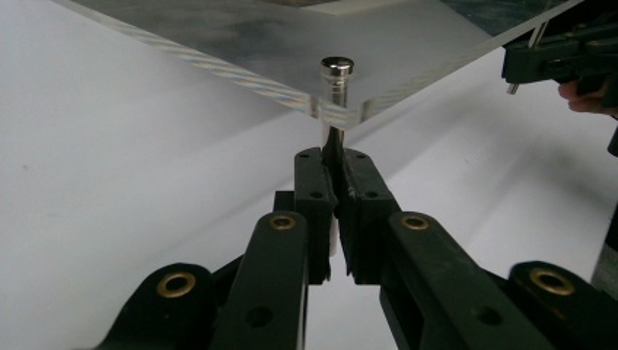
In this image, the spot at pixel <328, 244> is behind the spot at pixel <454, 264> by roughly 2.2 cm.
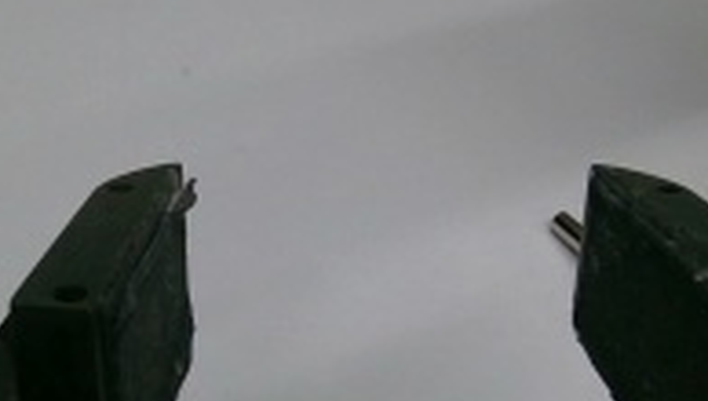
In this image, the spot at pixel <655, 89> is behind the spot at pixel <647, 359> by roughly 16.9 cm.
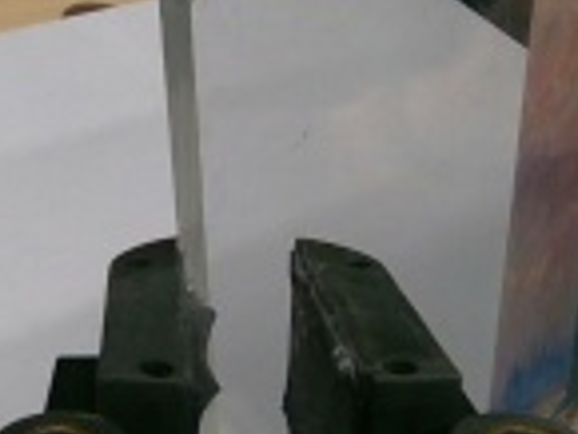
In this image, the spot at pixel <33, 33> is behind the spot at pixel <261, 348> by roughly 35.6 cm.
